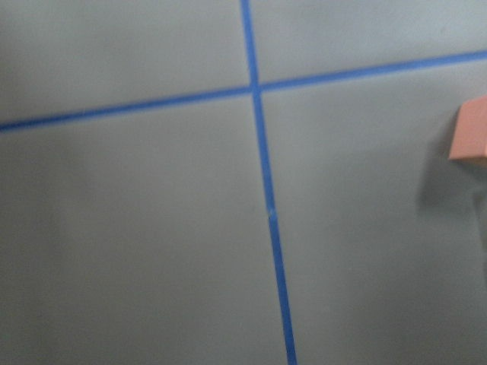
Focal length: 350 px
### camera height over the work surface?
The camera is at 38.8 centimetres.

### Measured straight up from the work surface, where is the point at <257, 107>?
It's 0.0 centimetres up.

